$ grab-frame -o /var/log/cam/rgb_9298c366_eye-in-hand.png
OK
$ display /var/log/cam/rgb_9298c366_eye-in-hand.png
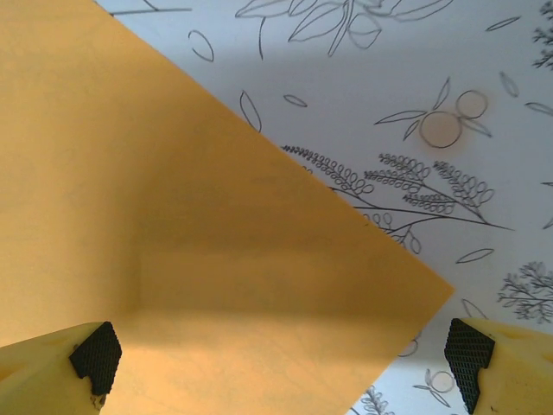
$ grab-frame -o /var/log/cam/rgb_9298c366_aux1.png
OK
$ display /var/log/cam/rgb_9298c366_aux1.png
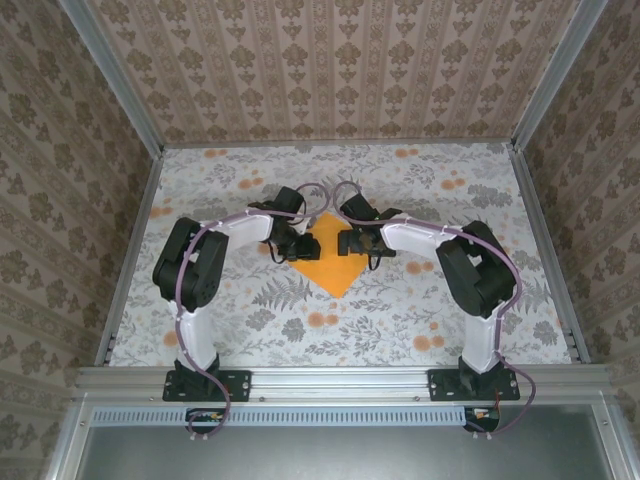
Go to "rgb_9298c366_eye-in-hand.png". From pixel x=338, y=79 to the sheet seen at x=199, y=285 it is 7.5 cm.
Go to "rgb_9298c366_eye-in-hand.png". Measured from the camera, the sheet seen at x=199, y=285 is 10.6 cm away.
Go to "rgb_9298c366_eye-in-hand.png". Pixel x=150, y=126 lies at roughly 10.3 cm from the camera.
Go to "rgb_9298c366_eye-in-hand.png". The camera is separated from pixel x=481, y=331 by 7.9 cm.
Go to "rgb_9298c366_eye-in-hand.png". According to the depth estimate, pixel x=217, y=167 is 10.3 cm from the camera.
